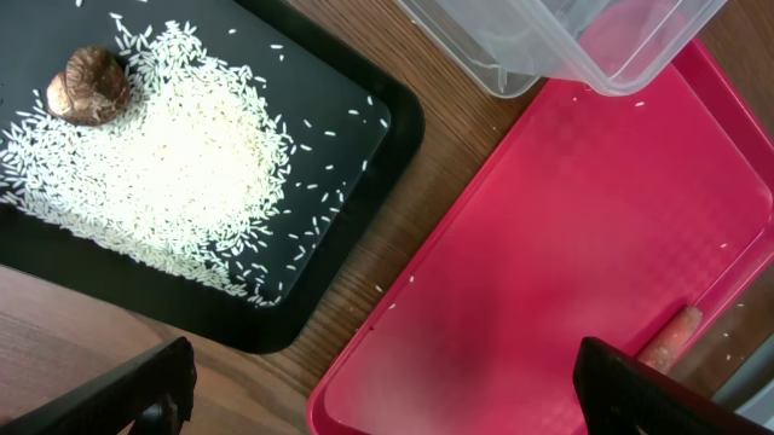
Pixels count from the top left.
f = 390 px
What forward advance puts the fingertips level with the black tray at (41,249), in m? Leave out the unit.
0.120

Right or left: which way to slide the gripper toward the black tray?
left

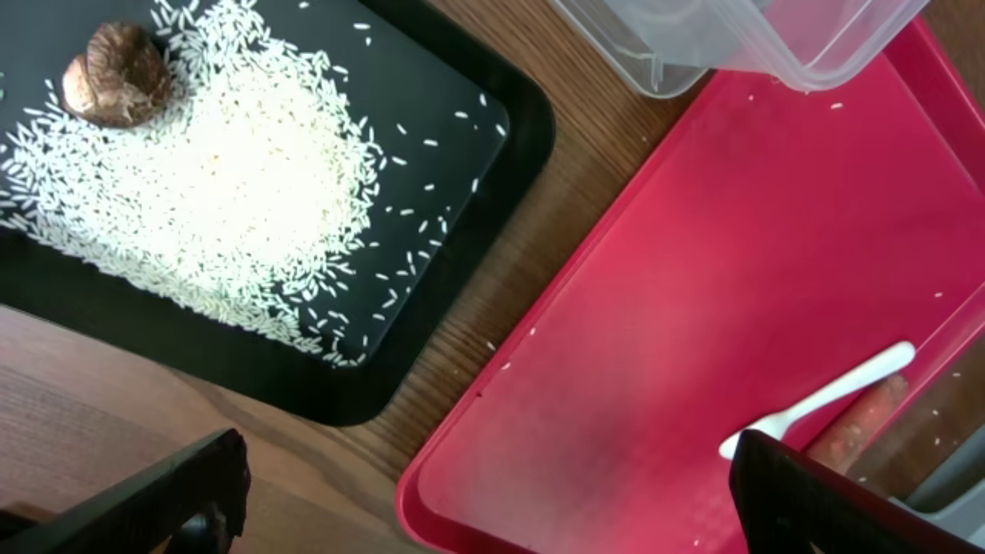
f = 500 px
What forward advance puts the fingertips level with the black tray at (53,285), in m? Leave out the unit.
0.125

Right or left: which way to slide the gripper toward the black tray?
left

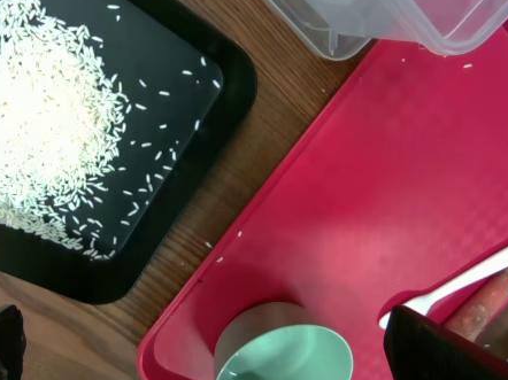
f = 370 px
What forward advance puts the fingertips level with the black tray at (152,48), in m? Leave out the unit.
0.178

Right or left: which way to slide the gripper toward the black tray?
left

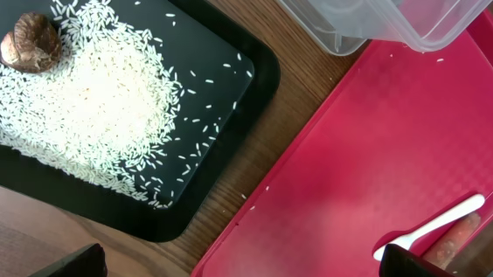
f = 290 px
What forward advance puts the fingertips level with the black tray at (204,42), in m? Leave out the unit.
0.179

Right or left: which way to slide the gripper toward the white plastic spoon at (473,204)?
right

